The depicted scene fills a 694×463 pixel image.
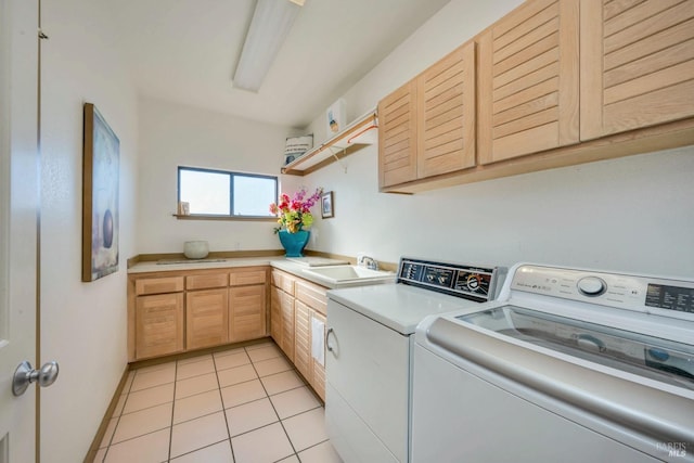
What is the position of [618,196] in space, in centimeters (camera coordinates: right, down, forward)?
(104, -13, 101)

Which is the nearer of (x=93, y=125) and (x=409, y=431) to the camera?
(x=409, y=431)

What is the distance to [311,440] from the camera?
5.23 feet

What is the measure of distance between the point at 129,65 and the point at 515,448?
3400mm

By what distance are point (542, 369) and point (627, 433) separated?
15 centimetres

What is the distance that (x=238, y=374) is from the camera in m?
2.32

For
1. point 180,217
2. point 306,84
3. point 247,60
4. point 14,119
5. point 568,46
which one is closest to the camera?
point 14,119

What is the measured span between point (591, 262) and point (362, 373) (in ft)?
3.50

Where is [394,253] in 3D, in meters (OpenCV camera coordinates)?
(0.37, 0.17, 2.07)

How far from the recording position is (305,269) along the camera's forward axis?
226 cm

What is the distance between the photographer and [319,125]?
3314 millimetres

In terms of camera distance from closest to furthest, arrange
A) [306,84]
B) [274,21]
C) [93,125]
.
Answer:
[93,125], [274,21], [306,84]

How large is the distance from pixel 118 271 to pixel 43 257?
1.21 m

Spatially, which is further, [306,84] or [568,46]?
[306,84]

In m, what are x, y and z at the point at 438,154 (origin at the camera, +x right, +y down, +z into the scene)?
(0.46, -0.39, 1.32)

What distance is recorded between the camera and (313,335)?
187cm

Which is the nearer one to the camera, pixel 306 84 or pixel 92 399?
pixel 92 399

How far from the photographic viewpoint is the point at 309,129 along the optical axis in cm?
358

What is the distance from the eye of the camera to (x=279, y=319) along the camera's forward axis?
2643mm

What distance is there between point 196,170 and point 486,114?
3.22 metres

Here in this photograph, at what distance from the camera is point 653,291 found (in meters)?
0.79

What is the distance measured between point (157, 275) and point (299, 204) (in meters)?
1.56

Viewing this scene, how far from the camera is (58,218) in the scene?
3.61ft
